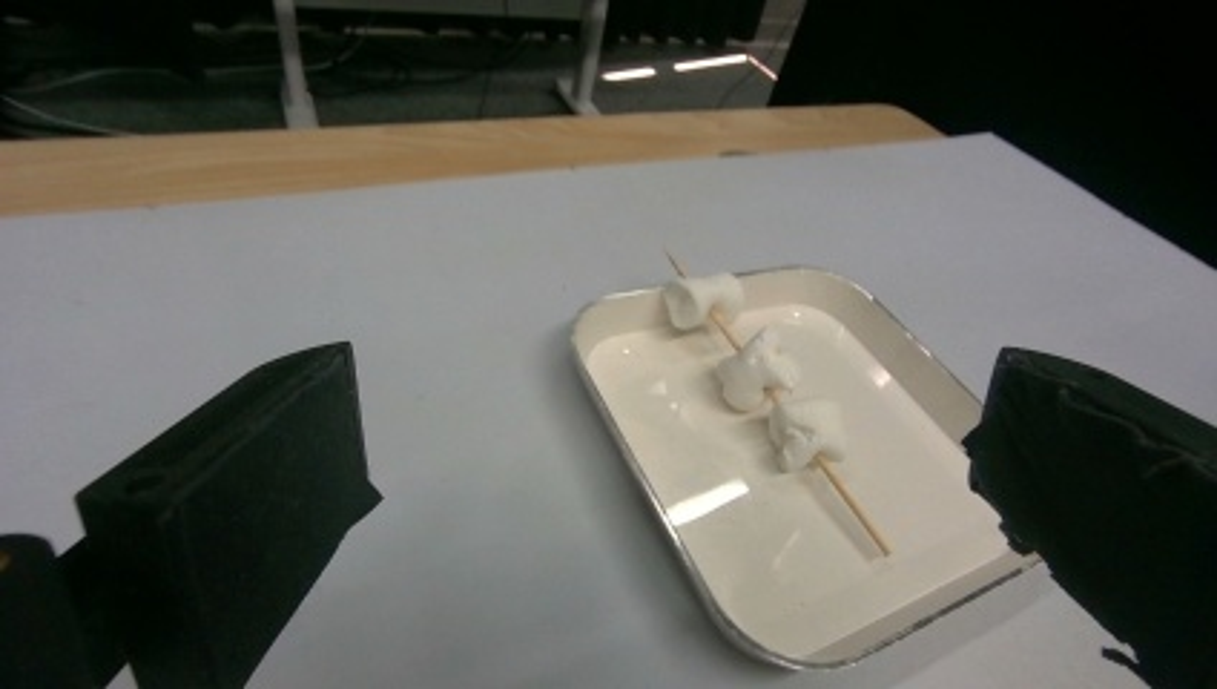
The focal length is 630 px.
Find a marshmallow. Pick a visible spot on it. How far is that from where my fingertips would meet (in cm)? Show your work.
Where the fingertips would meet: pixel (661, 386), depth ≈ 11.4 cm
Marshmallow: pixel (805, 420), depth ≈ 22.5 cm
Forward = object depth − fingertip depth = 22.5 − 11.4 = 11.1 cm
Right of the fingertips ≈ 6.1 cm
Down from the fingertips ≈ 2.0 cm
Distance = √(forward² + right² + down²) = √(11.1² + 6.1² + 2.0²) = 12.8 cm
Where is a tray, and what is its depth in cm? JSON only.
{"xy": [807, 598], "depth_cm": 19.3}
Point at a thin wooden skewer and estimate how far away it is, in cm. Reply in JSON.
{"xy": [716, 317], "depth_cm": 27.2}
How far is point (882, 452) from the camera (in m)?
0.242
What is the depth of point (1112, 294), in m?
0.367
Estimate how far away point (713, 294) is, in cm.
25.8
